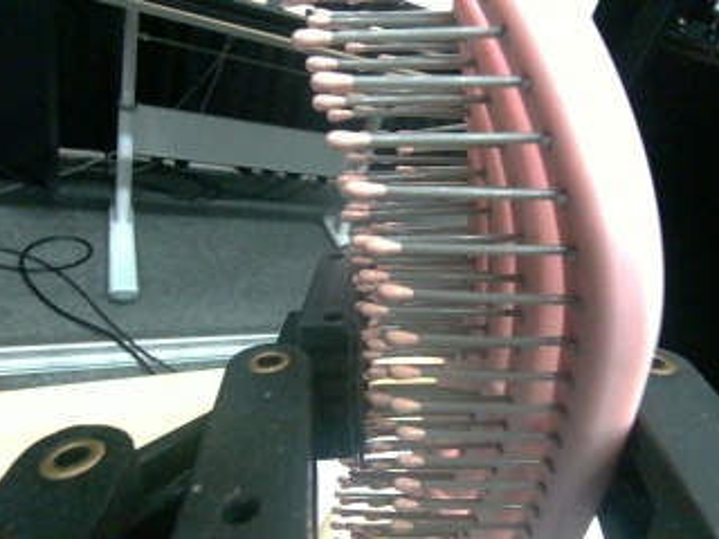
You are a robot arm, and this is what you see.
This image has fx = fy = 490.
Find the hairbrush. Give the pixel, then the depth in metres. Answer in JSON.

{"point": [594, 225], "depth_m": 0.06}

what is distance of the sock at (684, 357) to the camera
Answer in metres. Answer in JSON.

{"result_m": null}

